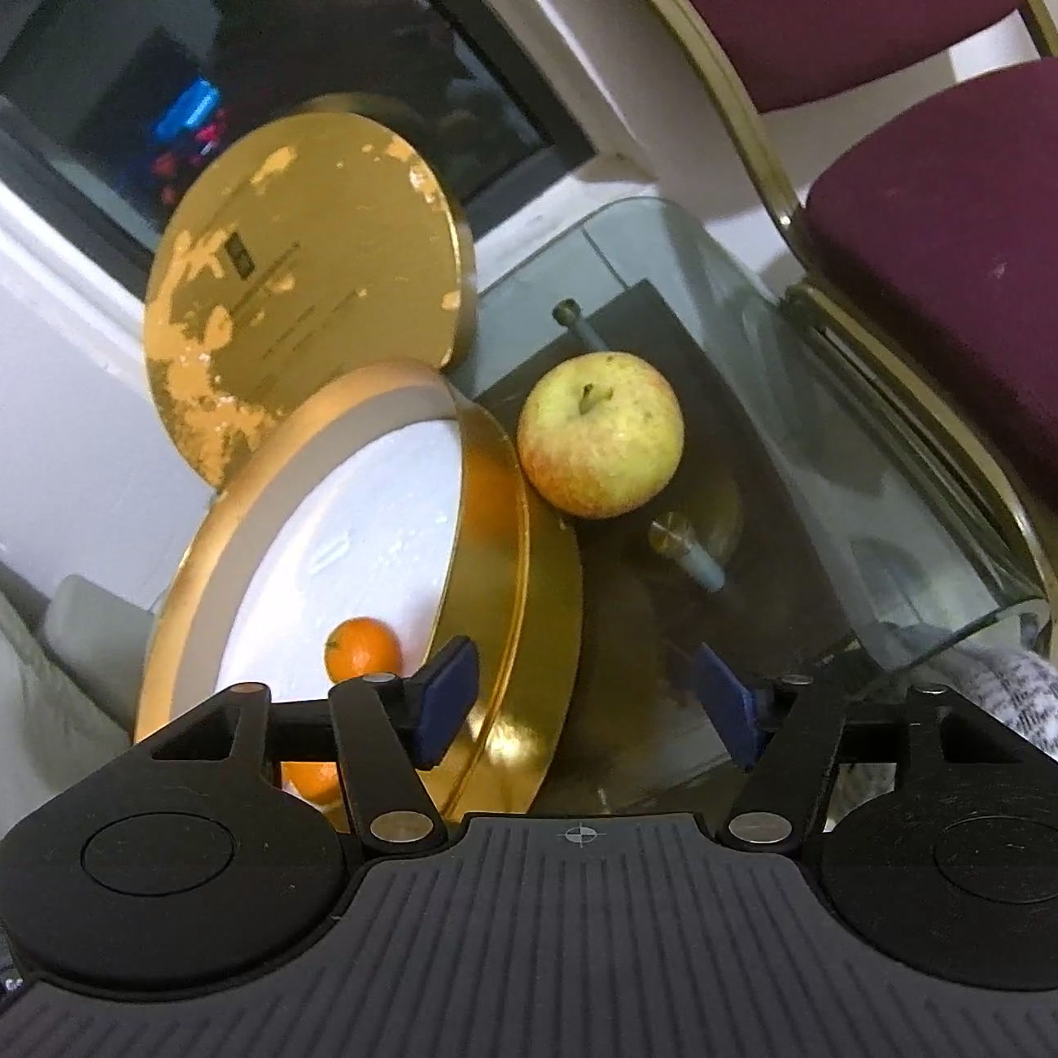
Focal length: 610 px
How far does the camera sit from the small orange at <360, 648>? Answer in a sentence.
The small orange at <360, 648> has a depth from the camera of 29.3 cm.
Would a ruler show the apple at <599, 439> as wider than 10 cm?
no
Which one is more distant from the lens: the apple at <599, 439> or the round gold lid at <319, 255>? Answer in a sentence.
In terms of distance to the camera, between the apple at <599, 439> and the round gold lid at <319, 255> the larger belongs to the round gold lid.
